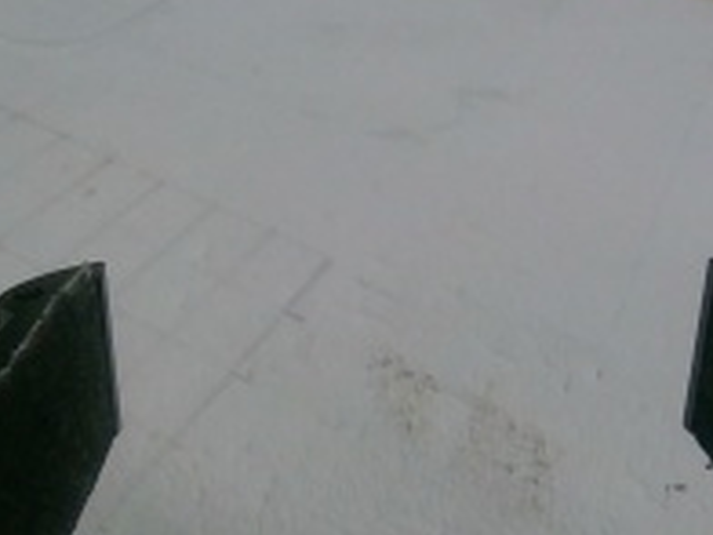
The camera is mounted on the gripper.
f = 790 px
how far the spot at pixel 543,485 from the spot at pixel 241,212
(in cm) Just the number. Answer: 11.2
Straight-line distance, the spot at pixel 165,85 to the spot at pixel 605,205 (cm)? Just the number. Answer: 15.3
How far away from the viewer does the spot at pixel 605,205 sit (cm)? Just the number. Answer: 25.4
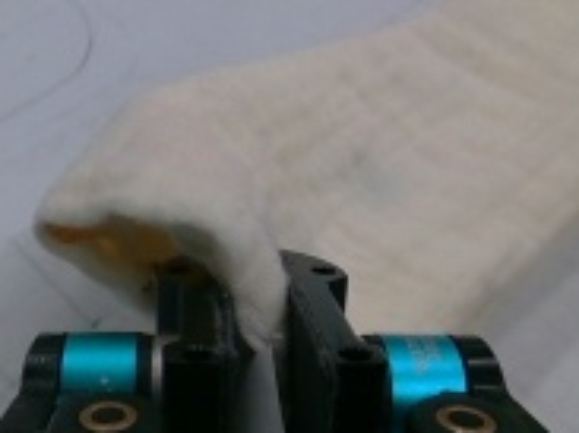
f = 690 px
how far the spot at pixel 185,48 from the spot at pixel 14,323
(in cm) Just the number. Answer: 9.6
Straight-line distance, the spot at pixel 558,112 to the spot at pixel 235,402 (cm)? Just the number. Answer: 13.1
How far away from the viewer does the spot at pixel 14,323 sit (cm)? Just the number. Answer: 12.9
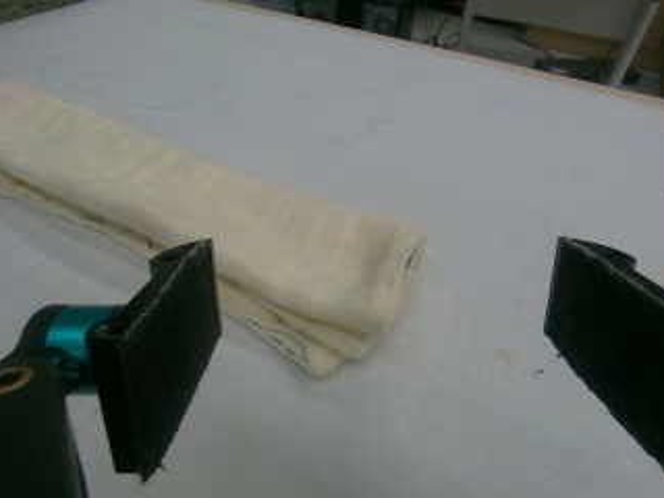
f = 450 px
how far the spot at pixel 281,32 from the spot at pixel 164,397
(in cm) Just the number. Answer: 44.7
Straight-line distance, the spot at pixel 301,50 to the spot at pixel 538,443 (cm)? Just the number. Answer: 37.4
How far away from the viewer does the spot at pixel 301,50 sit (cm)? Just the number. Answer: 41.6
